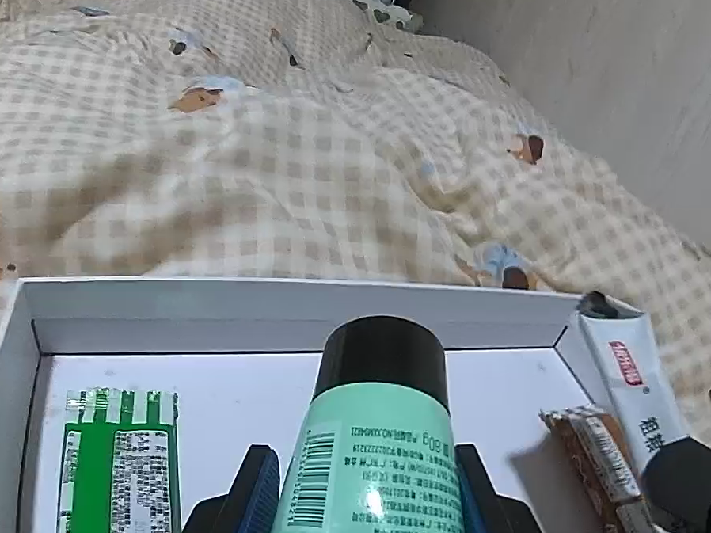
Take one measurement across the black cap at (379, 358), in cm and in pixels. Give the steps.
Physical span ≈ 2.9 cm
Opposite edges: (323, 353), (445, 364)
Span in the image = √((445 − 323)² + (364 − 353)²) = 122 px
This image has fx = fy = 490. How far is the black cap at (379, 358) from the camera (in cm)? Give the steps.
Depth = focal length × physical span / span in the image = 490 × 2.9 / 122 = 11.6 cm
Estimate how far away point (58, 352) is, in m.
0.163
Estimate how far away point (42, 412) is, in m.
0.144
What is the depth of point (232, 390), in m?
0.178
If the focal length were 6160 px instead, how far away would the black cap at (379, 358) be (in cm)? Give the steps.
Depth = focal length × physical span / span in the image = 6160 × 2.9 / 122 = 146.4 cm
